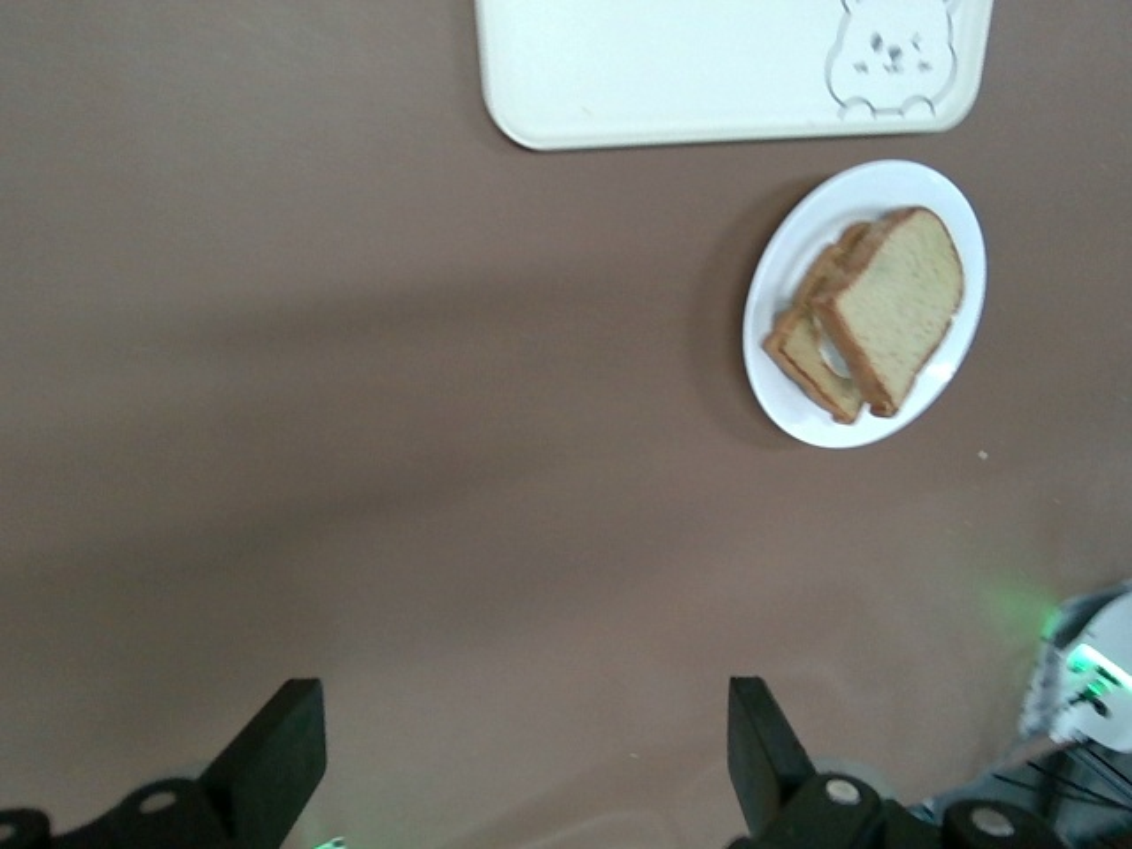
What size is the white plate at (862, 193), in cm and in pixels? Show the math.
True size ≈ 22.4 cm
Opposite edges: (797, 438), (931, 170)
Apparent size = √((931 - 797)² + (438 - 170)²) = 300 px
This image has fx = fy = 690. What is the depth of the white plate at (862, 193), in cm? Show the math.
Distance = focal length · true size / apparent size = 690 · 22.4 / 300 = 51.5 cm
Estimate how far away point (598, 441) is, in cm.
52.6
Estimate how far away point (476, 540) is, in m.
0.52
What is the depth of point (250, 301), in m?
0.41
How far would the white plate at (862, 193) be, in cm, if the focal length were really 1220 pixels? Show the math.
Distance = focal length · true size / apparent size = 1220 · 22.4 / 300 = 91.1 cm
